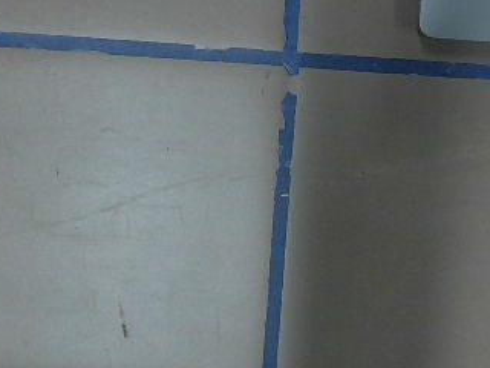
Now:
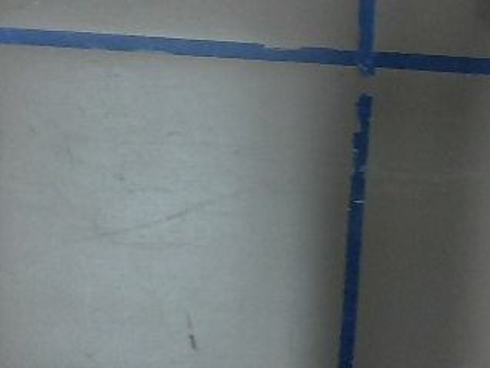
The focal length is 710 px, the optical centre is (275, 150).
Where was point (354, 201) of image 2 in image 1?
[280, 195]
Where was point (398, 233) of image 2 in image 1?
[323, 226]
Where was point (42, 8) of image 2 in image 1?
out of view
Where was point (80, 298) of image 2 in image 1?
[18, 287]
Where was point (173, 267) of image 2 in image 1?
[108, 258]
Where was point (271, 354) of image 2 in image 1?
[202, 343]
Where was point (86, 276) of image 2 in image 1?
[24, 266]
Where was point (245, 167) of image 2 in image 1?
[177, 162]
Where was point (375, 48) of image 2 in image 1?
[300, 49]
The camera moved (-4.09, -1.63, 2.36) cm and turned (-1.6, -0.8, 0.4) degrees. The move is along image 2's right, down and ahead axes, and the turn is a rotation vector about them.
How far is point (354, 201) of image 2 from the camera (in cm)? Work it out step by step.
In image 1: (280, 195)
Lens distortion: small
Corrected for the turn = (280, 195) rotated by (1.6, 0.8, -0.4) degrees = (290, 175)
Disparity in x = 290 − 354 = -64 px
Pixels from centre = 290 − 275 = 15 px
Depth = (focal length × move right − pixels from centre × move ahead) ÷ disparity = (710 × (-4.09) − 15 × 2.36) ÷ (-64) = (-2903.9 − 35.4) ÷ (-64) = -2939.3 ÷ (-64) = 45.9 cm
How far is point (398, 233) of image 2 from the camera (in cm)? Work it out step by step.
In image 1: (323, 226)
Lens distortion: small
Corrected for the turn = (323, 226) rotated by (1.6, 0.8, -0.4) degrees = (333, 206)
Disparity in x = 333 − 398 = -65 px
Pixels from centre = 333 − 275 = 58 px
Depth = (focal length × move right − pixels from centre × move ahead) ÷ disparity = (710 × (-4.09) − 58 × 2.36) ÷ (-65) = (-2903.9 − 136.88) ÷ (-65) = -3040.78 ÷ (-65) = 46.8 cm
